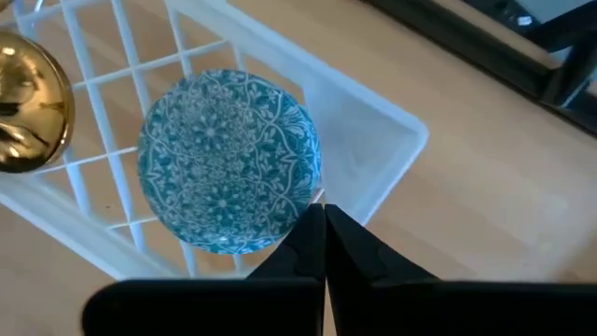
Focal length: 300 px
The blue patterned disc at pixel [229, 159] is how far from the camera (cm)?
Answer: Approx. 10.0 cm.
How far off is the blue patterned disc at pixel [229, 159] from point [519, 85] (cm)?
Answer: Approx. 25.4 cm.
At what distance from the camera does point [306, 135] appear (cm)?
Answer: Approx. 9.9 cm.
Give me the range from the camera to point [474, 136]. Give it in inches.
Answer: Approx. 10.3 in.
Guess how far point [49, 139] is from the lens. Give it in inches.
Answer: Approx. 5.7 in.
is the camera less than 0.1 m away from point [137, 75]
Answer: No.
